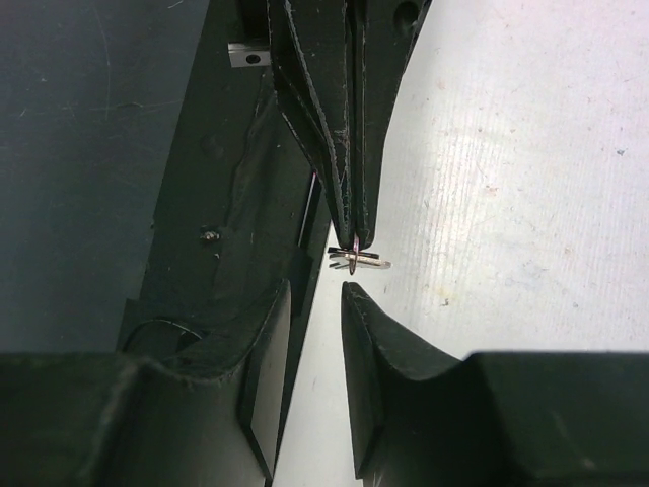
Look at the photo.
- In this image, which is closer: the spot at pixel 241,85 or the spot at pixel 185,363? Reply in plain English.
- the spot at pixel 185,363
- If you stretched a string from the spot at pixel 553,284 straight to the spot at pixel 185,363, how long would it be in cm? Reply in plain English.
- I'd say 32.4 centimetres.
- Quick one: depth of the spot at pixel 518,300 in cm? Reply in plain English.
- About 32.0 centimetres from the camera.
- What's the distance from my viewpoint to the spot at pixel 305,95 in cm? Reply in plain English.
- Depth: 15.2 centimetres.
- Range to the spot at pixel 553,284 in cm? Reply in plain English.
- Its depth is about 31.9 centimetres.
